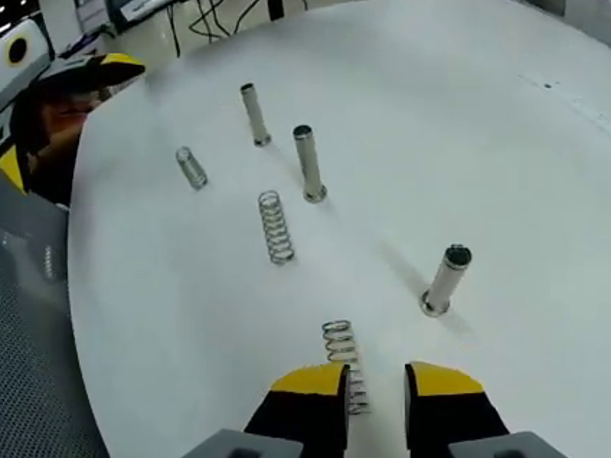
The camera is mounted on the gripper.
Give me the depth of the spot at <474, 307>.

152 mm.

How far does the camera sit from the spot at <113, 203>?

266 mm.

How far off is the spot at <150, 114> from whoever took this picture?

361 mm.

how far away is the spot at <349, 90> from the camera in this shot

304 mm.

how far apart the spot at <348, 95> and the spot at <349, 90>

14 mm.

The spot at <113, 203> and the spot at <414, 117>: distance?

308 mm.

